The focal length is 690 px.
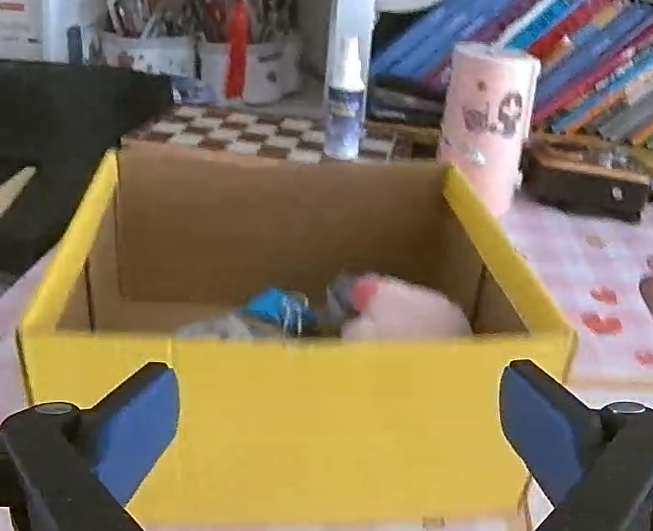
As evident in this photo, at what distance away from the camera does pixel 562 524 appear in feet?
0.230

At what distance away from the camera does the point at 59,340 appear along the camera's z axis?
0.262 metres

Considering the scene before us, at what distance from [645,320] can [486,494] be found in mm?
275

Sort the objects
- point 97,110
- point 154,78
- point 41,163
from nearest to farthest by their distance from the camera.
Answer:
point 41,163, point 97,110, point 154,78

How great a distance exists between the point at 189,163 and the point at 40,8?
0.574 meters

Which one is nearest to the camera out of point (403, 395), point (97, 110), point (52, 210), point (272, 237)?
point (403, 395)

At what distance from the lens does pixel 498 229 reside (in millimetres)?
381

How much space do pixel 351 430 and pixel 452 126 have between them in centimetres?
42.7

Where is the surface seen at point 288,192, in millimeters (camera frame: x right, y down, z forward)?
(-25, -49, 466)

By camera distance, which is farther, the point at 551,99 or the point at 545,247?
the point at 551,99

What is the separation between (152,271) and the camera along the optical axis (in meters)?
0.485

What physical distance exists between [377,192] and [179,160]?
0.135 meters

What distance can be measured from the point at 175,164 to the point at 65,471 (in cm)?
38.6

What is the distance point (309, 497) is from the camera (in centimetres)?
31.8

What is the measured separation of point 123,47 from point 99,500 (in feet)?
3.049

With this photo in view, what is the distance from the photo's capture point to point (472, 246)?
41.9 cm

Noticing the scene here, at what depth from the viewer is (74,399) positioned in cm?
27.7

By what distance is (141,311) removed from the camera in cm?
48.9

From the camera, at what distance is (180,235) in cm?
47.4

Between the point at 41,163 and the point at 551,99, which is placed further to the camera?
the point at 551,99

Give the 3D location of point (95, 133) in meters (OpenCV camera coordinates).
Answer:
(-0.245, -0.136, 0.698)

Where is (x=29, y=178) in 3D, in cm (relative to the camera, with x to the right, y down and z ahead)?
(-29.1, -8.1, 63.3)

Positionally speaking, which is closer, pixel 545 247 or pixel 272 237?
pixel 272 237
